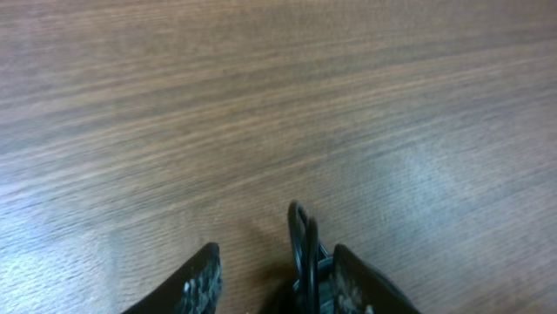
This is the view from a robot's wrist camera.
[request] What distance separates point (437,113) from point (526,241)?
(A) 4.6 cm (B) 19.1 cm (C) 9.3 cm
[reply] (C)
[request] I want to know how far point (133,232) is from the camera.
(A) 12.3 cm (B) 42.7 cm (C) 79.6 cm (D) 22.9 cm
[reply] (A)
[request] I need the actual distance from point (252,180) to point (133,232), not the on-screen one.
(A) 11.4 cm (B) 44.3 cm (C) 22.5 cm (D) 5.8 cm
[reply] (D)
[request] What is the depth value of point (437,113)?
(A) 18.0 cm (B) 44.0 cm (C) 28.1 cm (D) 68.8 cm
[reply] (A)
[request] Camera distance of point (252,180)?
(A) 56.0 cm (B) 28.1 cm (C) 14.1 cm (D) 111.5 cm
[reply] (C)
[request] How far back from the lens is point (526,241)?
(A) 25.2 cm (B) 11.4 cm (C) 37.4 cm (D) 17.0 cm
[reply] (D)
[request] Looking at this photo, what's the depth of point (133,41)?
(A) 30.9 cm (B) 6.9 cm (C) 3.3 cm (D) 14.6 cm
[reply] (D)
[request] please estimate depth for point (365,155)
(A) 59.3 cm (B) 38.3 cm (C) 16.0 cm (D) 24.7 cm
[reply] (C)
